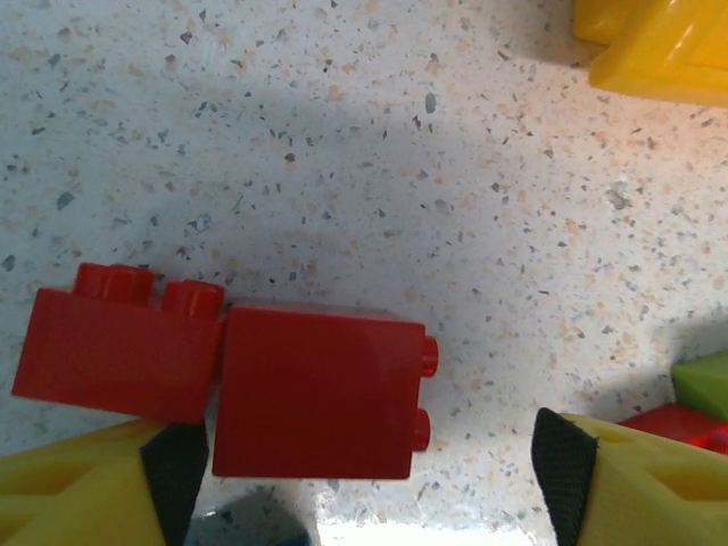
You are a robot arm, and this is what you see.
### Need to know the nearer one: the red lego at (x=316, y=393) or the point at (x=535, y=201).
It looks like the red lego at (x=316, y=393) is nearer.

